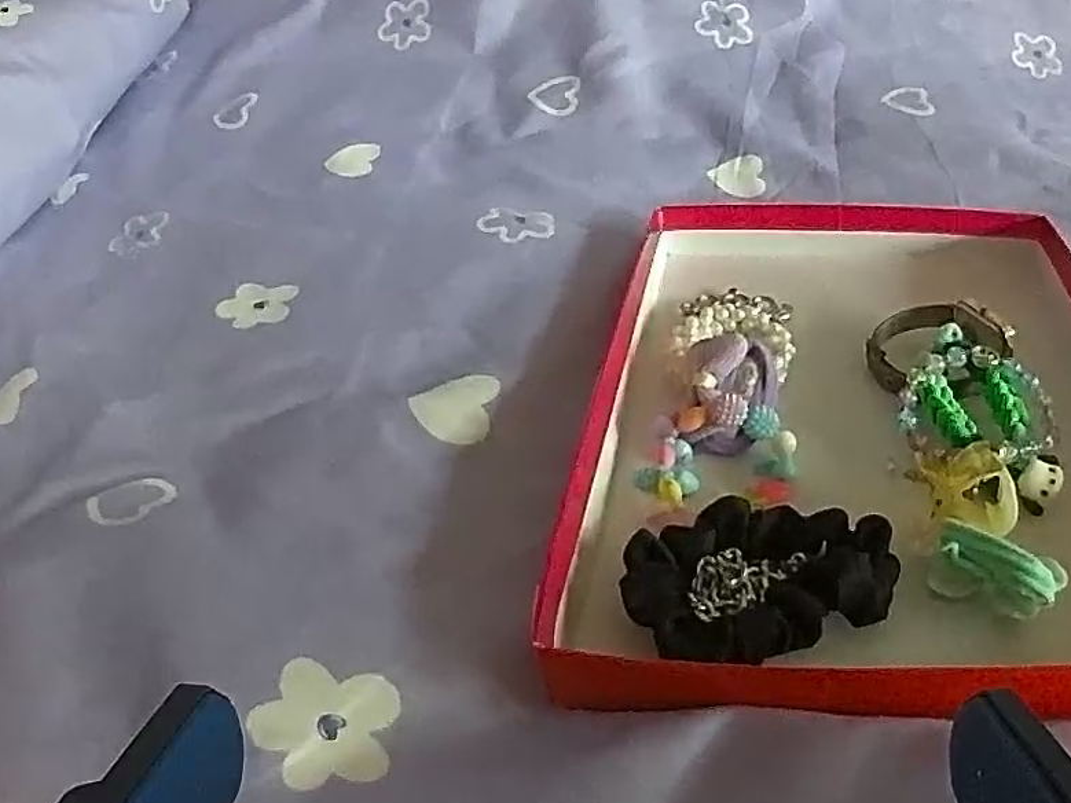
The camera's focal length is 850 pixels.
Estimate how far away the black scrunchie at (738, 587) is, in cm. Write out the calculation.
Real span ~ 8.1 cm
Edges: (623, 575), (894, 587)
Span in the image = sqrt((894 - 623)**2 + (587 - 575)**2) = 271 px
Distance from the camera = focal length * real span / span in the image = 850 * 8.1 / 271 = 25.4 cm
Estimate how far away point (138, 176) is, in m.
0.53
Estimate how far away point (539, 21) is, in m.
0.56
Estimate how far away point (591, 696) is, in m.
0.22
